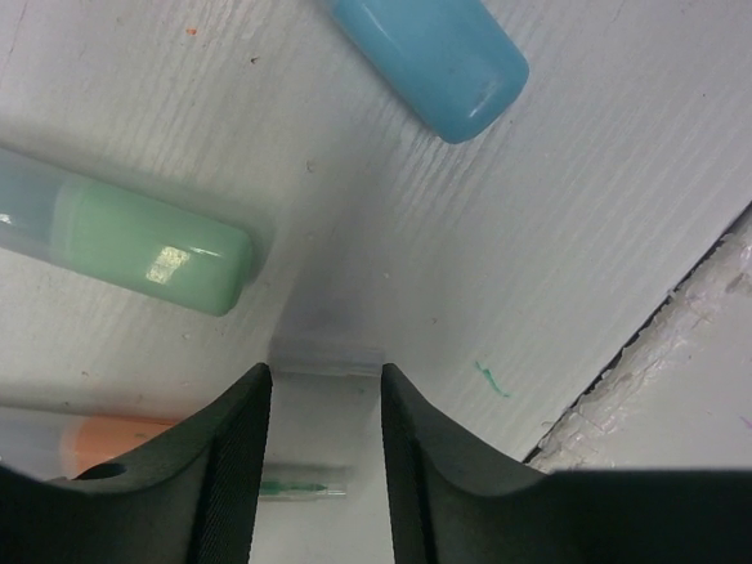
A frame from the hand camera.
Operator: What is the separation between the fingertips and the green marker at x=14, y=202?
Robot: Roughly 9 centimetres.
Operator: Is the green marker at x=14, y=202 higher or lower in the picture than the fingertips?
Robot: Higher.
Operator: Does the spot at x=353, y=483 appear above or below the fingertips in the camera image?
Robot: Below.
